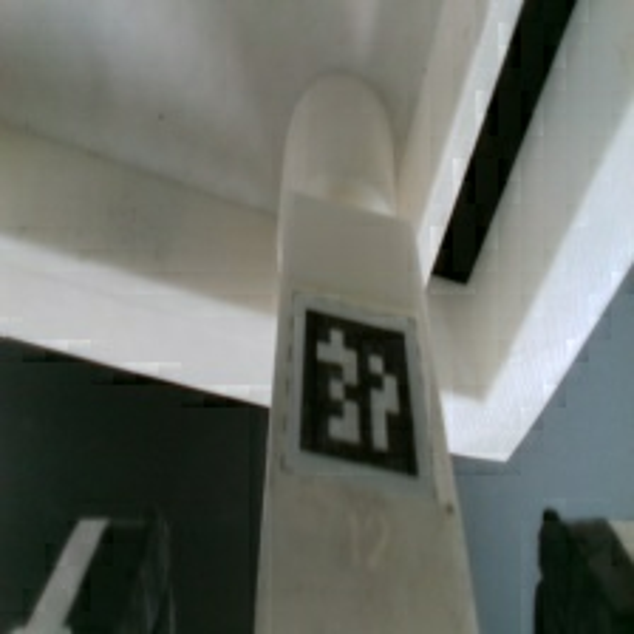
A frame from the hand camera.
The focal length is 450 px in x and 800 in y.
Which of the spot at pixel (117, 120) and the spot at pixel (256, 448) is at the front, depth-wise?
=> The spot at pixel (117, 120).
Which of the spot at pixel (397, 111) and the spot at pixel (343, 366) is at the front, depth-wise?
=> The spot at pixel (343, 366).
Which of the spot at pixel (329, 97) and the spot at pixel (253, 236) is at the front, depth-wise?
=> The spot at pixel (329, 97).
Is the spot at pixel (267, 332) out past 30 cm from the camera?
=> Nope.
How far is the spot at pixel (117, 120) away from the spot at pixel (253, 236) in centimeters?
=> 4.5 cm.
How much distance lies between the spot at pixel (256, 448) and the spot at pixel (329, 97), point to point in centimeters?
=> 12.6 cm.
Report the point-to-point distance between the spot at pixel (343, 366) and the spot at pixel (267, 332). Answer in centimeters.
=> 5.8 cm.
